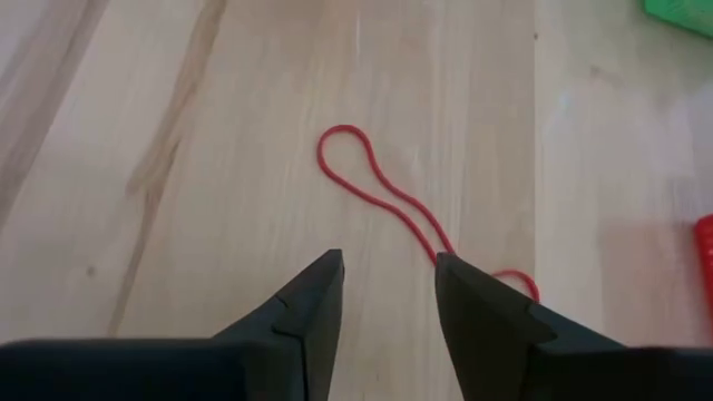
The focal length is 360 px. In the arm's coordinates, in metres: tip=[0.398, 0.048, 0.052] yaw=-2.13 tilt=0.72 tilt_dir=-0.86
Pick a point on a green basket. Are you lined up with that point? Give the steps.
Green basket: pixel (689, 17)
Where the gripper would land, going straight down: (349, 282)
Offset right in the picture ≈ 0.267 m
Offset up in the picture ≈ 0.209 m
Picture right, in the arm's axes = (cos(yaw), sin(yaw)) = (cos(-2.13), sin(-2.13)) = (-0.531, -0.848)
Picture up, in the arm's axes = (-sin(yaw), cos(yaw)) = (0.848, -0.531)
Move = offset right * picture right + offset up * picture up = 0.267 * (-0.531, -0.848) + 0.209 * (0.848, -0.531) = (0.035, -0.337) m
Target = tip + move = (0.398, 0.048) + (0.035, -0.337) = (0.433, -0.289) m
Distance to move = sqrt(0.035^2 + (-0.337)^2) = 0.339 m
Lined up (within 0.02 m)? 0.339 >= 0.02, so no
